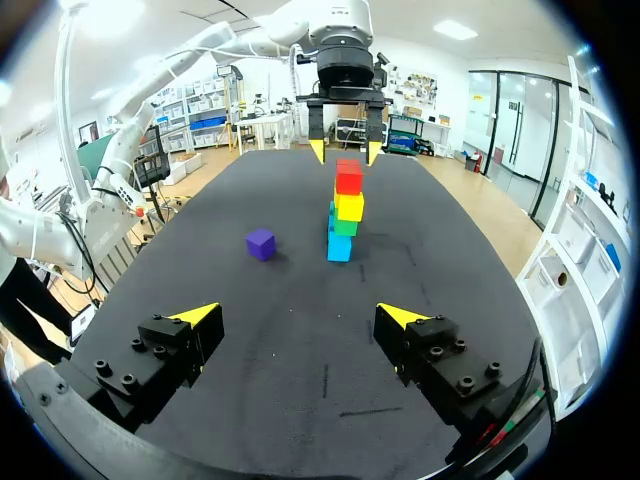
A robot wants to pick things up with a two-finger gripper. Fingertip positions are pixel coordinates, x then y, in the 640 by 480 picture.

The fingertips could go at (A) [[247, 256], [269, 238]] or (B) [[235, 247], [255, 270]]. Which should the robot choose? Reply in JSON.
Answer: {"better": "A", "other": "slips"}

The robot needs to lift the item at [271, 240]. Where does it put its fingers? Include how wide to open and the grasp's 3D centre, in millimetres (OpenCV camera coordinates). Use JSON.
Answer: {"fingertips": [[242, 263], [279, 235]], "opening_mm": 77, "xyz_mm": [-65, 23, 305]}

